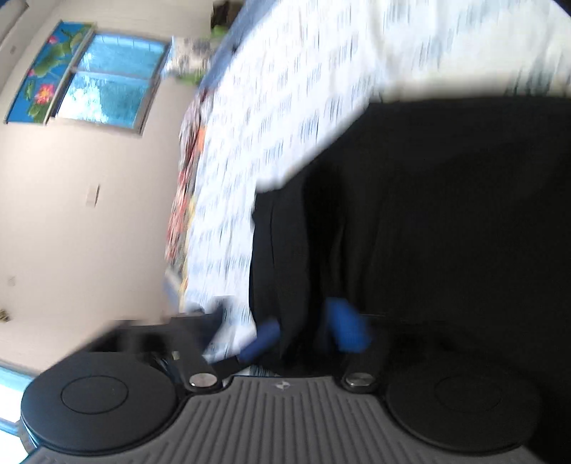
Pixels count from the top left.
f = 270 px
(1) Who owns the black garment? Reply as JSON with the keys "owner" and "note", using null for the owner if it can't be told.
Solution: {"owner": null, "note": "The photo does not show who owns the garment."}
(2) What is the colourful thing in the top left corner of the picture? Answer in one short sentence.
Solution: It looks like a framed picture with red and green shapes on blue.
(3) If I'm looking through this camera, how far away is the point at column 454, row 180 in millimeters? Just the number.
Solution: 104
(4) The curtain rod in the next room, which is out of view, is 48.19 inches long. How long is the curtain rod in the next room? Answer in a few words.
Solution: 48.19 inches
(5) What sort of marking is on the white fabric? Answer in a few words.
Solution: Small, scattered greyish marks
